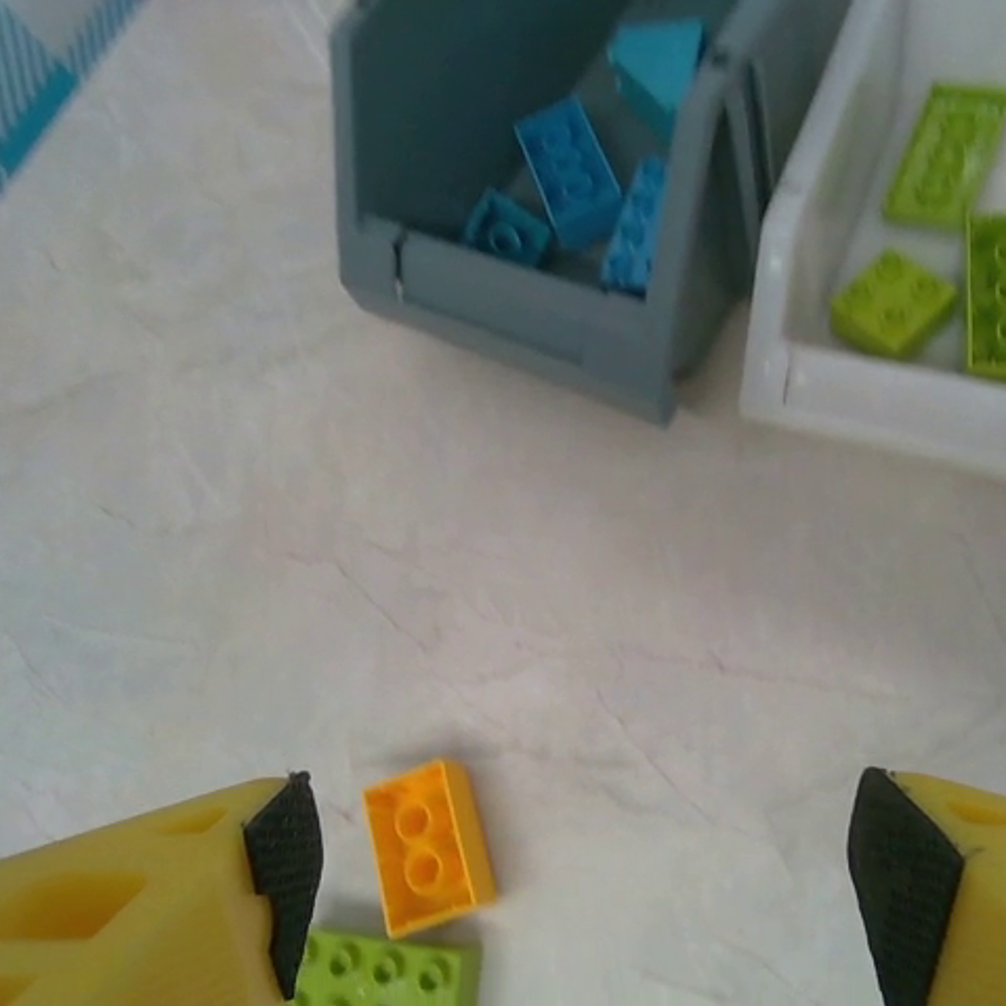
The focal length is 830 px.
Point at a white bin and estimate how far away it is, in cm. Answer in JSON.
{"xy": [937, 400], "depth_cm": 25.4}
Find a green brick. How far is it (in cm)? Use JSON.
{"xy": [381, 973], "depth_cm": 26.1}
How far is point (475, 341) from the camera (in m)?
0.32
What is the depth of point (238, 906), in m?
0.07
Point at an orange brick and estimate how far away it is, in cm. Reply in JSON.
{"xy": [427, 845], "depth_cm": 26.9}
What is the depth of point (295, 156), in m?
0.45
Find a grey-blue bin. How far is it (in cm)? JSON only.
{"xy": [517, 316], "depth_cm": 30.1}
